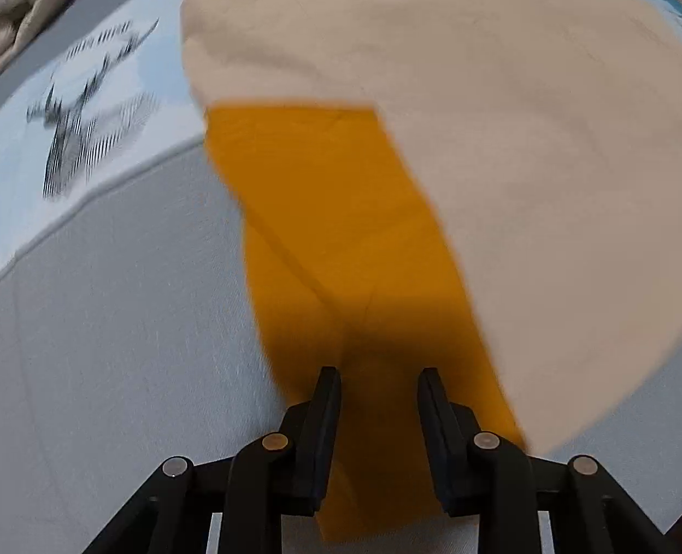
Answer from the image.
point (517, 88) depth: 17 centimeters.
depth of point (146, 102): 20 centimeters.
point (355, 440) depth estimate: 12 centimeters.
